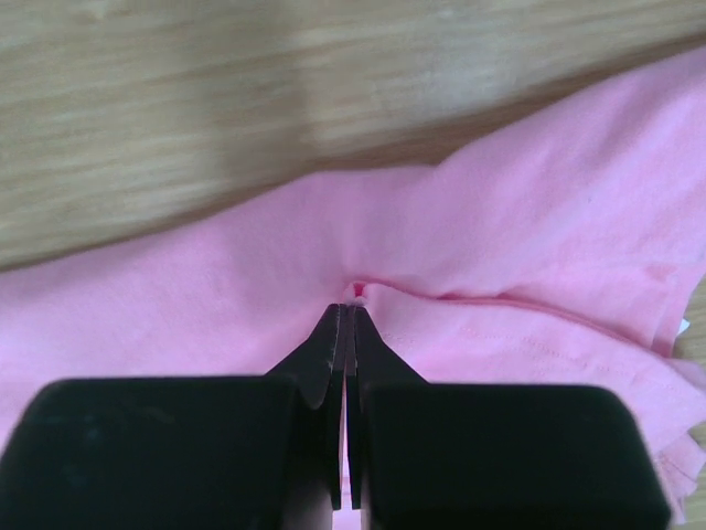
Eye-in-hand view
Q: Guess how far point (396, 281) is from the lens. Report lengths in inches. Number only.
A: 6.1
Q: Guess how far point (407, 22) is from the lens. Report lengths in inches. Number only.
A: 5.1
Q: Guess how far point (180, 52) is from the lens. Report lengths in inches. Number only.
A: 5.2
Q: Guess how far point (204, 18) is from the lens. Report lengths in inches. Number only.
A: 5.0
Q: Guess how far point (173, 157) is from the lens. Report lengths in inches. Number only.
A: 5.7
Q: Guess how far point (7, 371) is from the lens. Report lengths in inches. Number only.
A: 6.7
